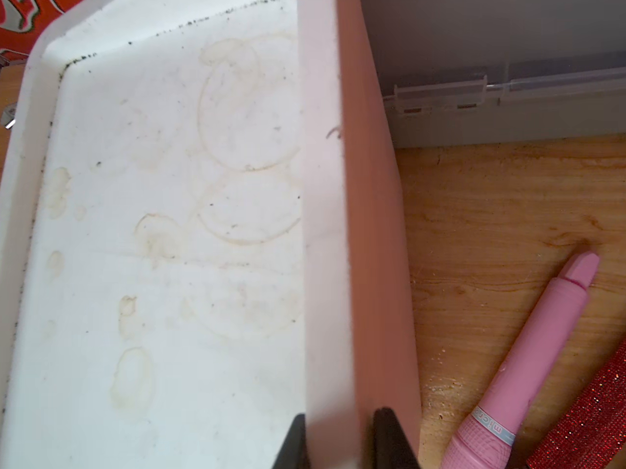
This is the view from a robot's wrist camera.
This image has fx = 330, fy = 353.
### To get the pink microphone at pixel [475, 459] straight ahead of the gripper, up or down in its camera view?
Down.

### am i left of the pink microphone at pixel [475, 459]
Yes or no?
Yes.

### From the tips of the fingers, how far forward along the approach axis is the pink microphone at pixel [475, 459]?
Around 10.8 cm.

